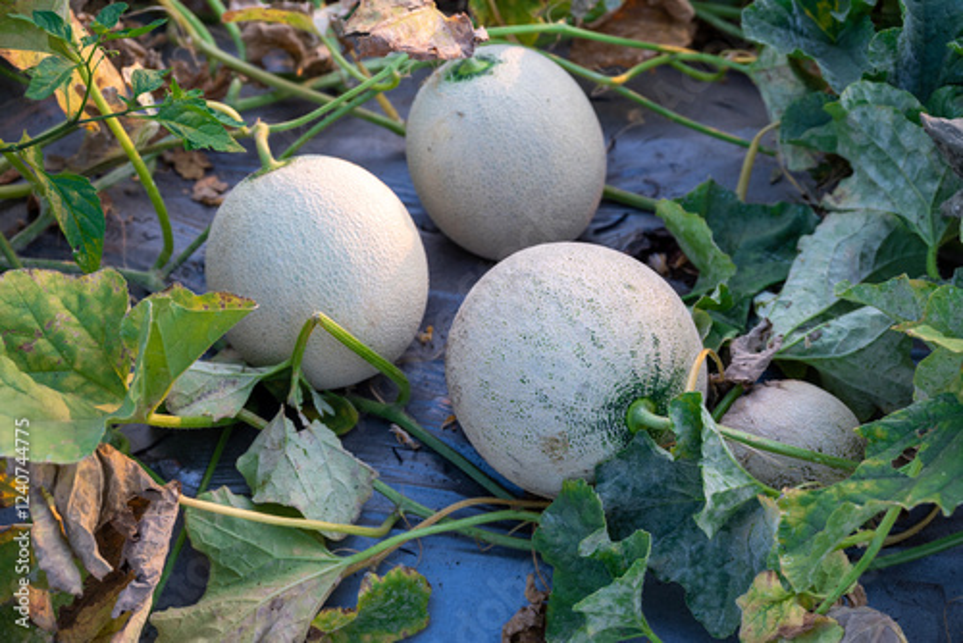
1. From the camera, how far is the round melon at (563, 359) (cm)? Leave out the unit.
77.8
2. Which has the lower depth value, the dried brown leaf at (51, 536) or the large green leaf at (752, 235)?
dried brown leaf
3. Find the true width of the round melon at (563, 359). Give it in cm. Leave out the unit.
14.3
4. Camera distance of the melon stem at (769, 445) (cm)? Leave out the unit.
75.8
